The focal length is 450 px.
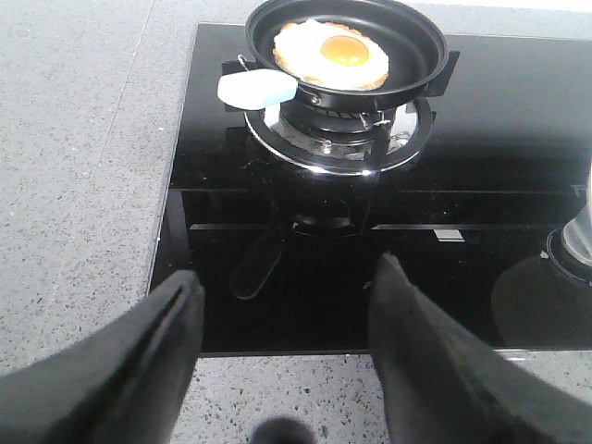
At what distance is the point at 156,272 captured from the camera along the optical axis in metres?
0.31

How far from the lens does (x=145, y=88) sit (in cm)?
45.6

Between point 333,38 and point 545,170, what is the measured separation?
0.22 meters

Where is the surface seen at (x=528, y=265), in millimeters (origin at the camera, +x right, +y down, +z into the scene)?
(170, 47, 335)

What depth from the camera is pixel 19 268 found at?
307 millimetres

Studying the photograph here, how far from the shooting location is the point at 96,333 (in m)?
0.08

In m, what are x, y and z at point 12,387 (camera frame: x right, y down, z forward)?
(-0.040, 0.026, 0.064)

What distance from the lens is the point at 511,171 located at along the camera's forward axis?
40.5cm

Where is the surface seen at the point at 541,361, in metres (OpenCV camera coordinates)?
(0.155, 0.101, 0.289)

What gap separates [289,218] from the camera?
0.35 meters

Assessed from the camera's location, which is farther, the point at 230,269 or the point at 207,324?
the point at 230,269

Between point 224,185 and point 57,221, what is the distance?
0.12m

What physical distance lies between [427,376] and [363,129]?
32.2 cm

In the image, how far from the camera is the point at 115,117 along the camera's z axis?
0.42m

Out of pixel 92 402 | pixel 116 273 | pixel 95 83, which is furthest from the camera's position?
pixel 95 83

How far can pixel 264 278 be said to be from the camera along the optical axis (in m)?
0.31

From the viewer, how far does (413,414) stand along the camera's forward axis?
91mm

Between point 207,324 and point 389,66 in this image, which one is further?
point 389,66

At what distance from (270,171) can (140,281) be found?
139 millimetres

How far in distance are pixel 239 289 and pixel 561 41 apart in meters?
0.55

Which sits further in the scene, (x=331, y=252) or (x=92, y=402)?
(x=331, y=252)

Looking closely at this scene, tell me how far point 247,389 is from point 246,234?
112 millimetres

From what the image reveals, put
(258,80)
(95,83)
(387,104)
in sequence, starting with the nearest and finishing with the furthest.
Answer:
(258,80) → (387,104) → (95,83)
